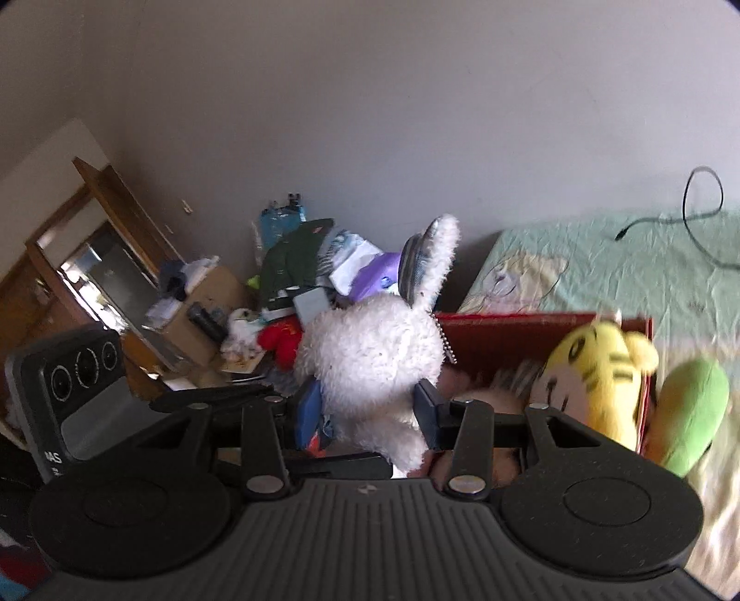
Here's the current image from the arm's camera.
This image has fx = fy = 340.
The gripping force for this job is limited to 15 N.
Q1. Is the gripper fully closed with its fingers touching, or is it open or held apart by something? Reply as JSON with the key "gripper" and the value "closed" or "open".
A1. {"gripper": "open"}

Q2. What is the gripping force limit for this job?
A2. The gripping force limit is 15 N.

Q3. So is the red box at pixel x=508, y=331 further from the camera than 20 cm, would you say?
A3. yes

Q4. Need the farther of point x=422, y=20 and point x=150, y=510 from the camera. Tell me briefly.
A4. Point x=422, y=20 is further away.

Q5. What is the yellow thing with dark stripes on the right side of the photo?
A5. It is a yellow stuffed animal that looks like a tiger.

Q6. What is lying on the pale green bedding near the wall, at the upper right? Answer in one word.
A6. Cable

